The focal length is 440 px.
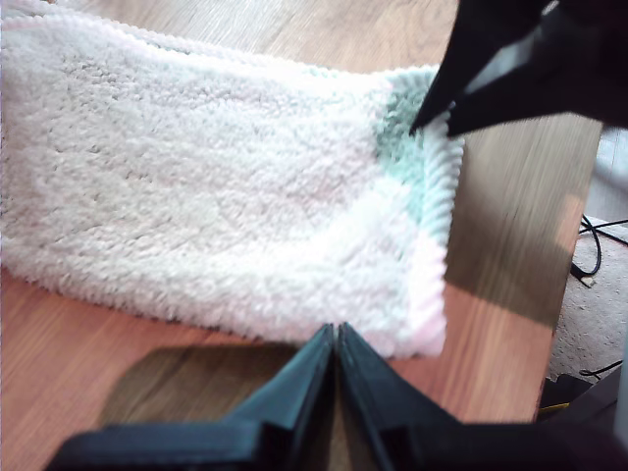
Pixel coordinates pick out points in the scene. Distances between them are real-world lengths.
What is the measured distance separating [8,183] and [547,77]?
20.7 cm

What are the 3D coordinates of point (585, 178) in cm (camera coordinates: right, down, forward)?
(11.7, -2.8, 19.8)

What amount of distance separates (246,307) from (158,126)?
98 millimetres

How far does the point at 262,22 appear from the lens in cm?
26.3

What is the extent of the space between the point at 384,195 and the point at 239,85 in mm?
90

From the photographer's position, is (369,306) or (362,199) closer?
(369,306)

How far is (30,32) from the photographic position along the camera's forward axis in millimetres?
219

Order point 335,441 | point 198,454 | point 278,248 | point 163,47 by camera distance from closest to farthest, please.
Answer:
point 198,454
point 335,441
point 278,248
point 163,47

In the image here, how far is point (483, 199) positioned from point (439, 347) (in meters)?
0.07

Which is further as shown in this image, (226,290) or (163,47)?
(163,47)

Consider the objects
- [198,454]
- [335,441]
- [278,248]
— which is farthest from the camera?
[278,248]

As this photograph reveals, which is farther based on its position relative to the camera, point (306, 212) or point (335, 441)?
point (306, 212)

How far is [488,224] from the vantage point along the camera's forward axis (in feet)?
0.61

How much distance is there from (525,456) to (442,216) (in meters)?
0.12

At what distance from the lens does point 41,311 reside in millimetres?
168

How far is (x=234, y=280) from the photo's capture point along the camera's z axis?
0.539ft

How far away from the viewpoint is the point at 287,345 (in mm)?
158

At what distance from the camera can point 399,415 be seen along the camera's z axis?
0.08 m

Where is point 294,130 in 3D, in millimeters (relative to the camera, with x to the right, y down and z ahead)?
(-12, -49, 197)

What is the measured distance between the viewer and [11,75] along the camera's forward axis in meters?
0.21

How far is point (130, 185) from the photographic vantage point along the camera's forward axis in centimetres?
18.7

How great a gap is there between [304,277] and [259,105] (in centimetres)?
9.1

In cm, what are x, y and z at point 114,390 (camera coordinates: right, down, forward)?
(-7.0, 5.1, 15.2)
